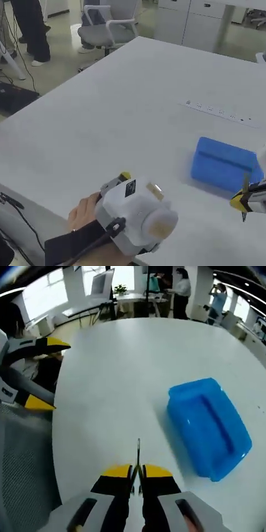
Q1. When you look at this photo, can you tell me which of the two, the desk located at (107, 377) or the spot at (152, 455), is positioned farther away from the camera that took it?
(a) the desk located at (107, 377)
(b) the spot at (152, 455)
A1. (a)

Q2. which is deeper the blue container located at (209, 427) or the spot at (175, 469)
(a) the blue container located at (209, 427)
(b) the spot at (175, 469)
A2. (a)

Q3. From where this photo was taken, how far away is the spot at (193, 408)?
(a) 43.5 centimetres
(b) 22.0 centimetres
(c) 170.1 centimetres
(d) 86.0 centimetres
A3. (b)

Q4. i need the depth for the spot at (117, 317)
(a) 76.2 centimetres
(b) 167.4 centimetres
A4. (b)

